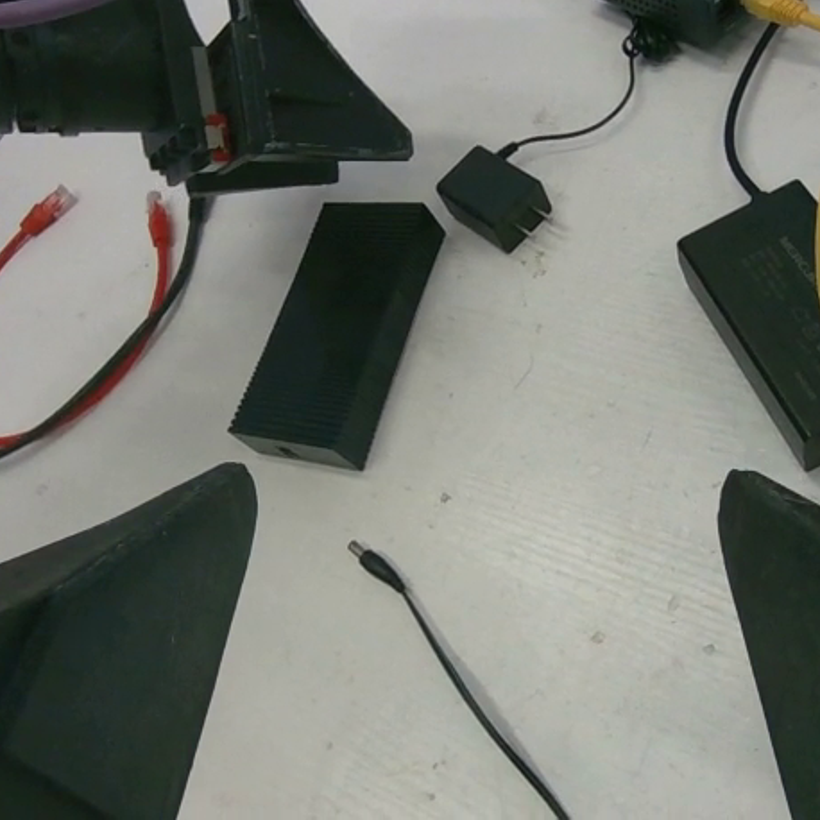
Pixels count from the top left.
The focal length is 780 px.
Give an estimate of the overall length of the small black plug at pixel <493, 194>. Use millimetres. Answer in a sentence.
Physically, the small black plug at pixel <493, 194> is about 54 mm in length.
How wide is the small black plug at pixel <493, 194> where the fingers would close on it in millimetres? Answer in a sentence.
Width-wise, the small black plug at pixel <493, 194> comes in at 39 mm.
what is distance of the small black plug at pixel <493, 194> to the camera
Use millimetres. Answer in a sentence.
The range from the camera to the small black plug at pixel <493, 194> is 392 mm.
